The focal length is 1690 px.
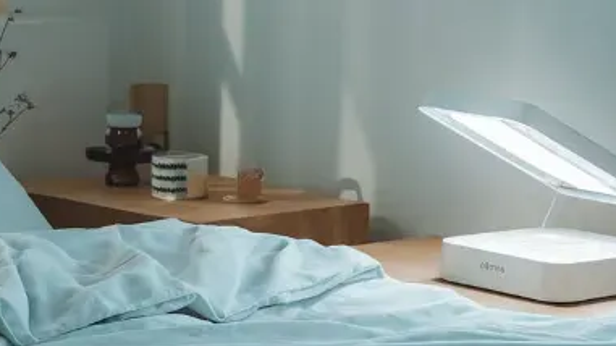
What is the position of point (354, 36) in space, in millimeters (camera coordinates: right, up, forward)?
(111, 326, 4050)

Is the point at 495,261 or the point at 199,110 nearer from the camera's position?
the point at 495,261

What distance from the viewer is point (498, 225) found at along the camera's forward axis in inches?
149

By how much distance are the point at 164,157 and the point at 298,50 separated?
0.48 metres

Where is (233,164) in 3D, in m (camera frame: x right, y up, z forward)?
(-0.19, 0.02, 4.39)

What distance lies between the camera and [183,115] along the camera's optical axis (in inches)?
177

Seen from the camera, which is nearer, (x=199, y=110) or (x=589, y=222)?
(x=589, y=222)

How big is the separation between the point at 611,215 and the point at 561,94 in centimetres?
28

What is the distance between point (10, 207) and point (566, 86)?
1190 mm

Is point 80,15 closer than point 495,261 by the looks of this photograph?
No

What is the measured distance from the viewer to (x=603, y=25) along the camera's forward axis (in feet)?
11.6

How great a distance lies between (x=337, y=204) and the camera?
392 cm

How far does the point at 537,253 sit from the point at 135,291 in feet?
2.85

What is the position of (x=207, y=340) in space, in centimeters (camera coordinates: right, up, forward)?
(-15, -26, 256)

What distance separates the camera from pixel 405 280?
3.32 metres

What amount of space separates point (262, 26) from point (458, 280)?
1197 mm

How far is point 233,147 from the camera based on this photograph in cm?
439

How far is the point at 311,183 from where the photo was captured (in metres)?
4.22

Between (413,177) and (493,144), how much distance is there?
50 centimetres

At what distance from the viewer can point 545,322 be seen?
280 centimetres

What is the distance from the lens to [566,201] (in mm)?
3655
